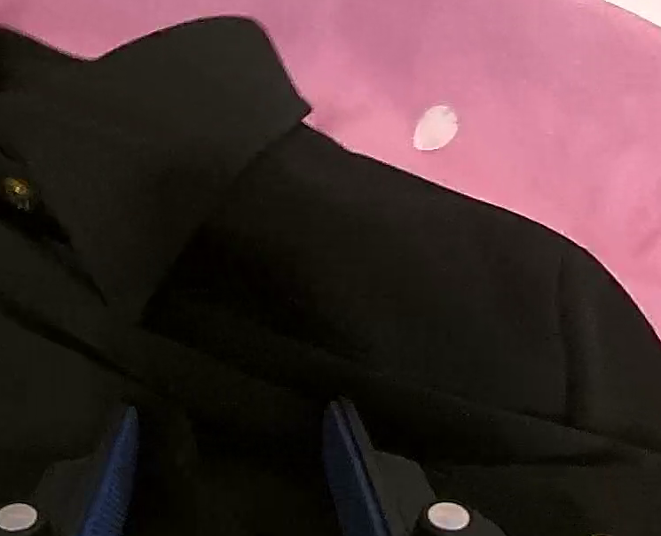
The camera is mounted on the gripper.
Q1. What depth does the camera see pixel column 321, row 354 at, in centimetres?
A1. Around 11.9 centimetres.

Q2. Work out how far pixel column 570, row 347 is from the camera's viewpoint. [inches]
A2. The depth is 5.6 inches.

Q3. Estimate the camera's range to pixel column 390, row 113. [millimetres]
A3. Looks like 289 millimetres.

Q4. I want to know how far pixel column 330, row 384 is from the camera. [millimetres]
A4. It's 118 millimetres away.

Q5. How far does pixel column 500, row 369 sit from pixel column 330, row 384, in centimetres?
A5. It comes to 4.6 centimetres.

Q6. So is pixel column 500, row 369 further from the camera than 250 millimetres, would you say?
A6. no

